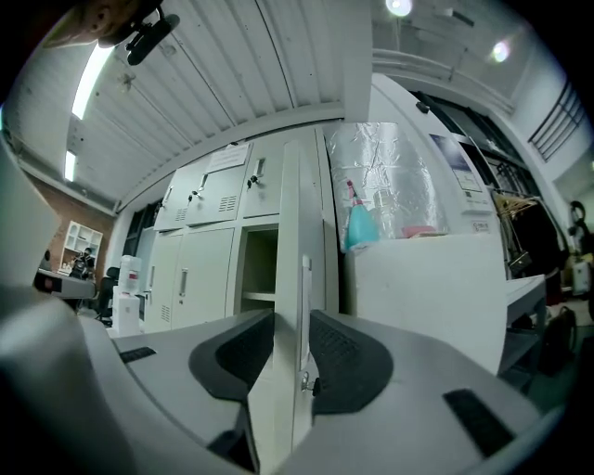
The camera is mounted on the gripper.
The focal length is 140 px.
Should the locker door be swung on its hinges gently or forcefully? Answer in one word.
Gently

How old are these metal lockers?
The photo can't tell me how old the lockers are.

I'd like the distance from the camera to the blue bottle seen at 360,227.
36.0 centimetres.

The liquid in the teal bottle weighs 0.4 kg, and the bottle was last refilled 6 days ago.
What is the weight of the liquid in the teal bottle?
0.4 kg

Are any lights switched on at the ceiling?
Yes, several are.

